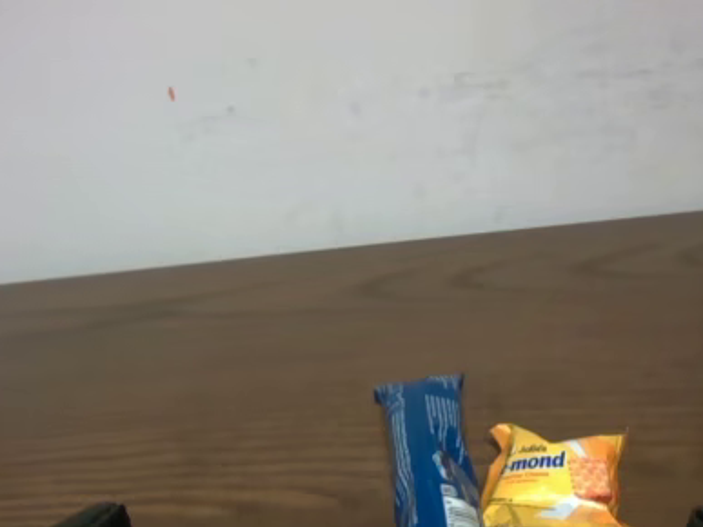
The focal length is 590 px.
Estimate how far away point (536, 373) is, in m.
0.396
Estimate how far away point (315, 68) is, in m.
0.532
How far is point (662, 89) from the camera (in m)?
0.541
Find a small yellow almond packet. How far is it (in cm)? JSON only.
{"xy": [551, 484], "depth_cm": 27.8}
